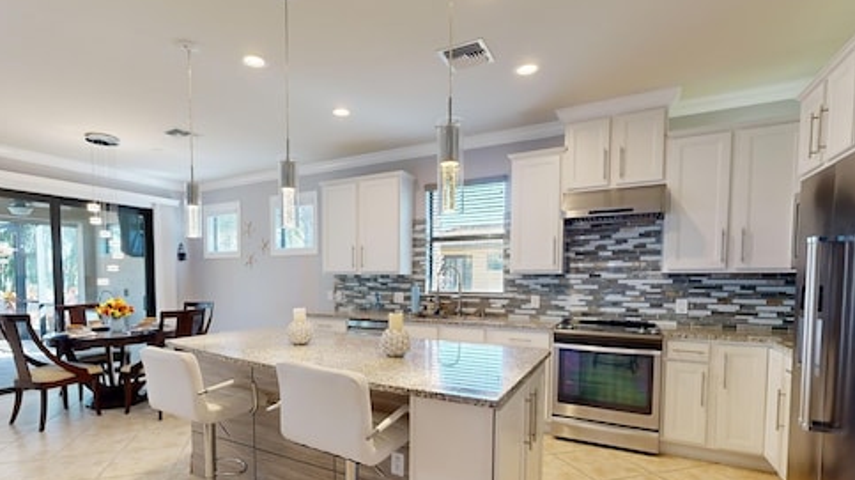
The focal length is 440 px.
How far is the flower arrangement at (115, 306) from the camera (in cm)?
435.2
